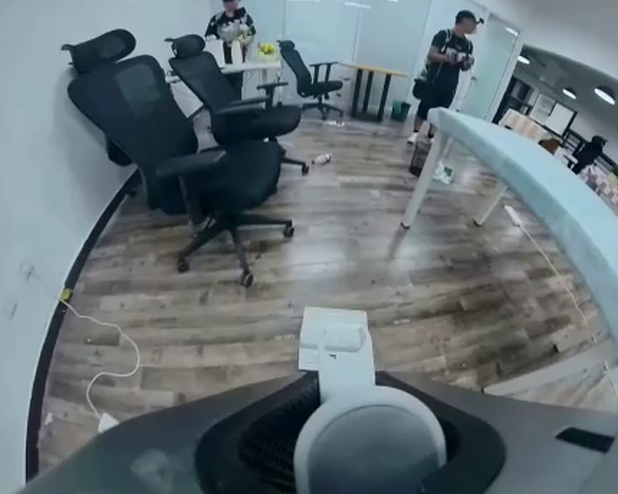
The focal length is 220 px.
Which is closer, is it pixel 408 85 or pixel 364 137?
pixel 364 137

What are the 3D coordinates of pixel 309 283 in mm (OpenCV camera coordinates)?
(2, 181, 1070)

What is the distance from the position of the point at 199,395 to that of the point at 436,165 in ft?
5.111

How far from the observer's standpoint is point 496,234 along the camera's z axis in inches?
53.37

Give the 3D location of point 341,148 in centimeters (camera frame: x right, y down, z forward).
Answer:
(30.5, -100.0, 210.4)

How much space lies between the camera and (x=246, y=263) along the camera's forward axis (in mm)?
1051

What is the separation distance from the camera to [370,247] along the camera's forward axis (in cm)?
122.8

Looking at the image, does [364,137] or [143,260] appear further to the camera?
[364,137]

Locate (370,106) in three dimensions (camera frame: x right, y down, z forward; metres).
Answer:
(0.921, -2.310, 3.169)

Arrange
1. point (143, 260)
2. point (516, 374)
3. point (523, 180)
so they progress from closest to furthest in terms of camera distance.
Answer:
point (523, 180), point (516, 374), point (143, 260)

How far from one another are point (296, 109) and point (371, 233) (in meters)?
1.075

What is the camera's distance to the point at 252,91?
270.4 cm

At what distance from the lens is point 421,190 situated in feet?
3.761

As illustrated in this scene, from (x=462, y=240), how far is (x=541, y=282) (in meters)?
0.727

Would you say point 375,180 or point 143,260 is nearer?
point 143,260

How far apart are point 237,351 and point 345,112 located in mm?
3368

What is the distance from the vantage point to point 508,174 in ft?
1.803

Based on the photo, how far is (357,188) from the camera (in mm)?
1624

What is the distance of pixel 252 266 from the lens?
3.735ft

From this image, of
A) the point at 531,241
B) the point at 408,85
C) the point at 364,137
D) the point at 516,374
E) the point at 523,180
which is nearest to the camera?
the point at 523,180

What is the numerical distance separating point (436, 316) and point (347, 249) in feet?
1.985

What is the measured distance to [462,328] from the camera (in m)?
0.882

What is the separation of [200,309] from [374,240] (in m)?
1.012
